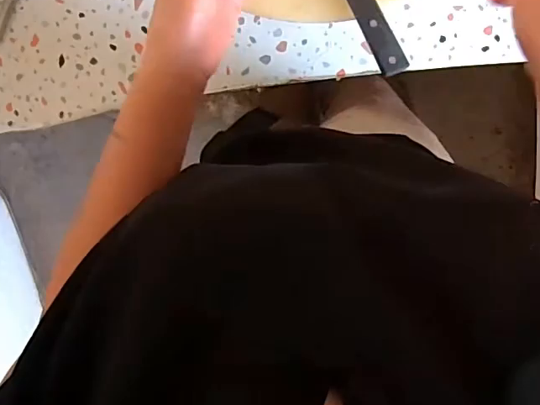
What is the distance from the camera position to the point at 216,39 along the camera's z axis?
375mm

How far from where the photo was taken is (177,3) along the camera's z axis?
1.100 ft

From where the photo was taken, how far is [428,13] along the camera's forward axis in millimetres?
549

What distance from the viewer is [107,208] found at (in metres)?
0.368

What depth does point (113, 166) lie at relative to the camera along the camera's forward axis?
1.203 feet

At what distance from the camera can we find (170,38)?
344 mm

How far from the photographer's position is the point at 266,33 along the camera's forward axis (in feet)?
1.902

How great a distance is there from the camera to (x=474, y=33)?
1.802 ft

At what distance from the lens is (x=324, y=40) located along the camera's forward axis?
57.9 centimetres
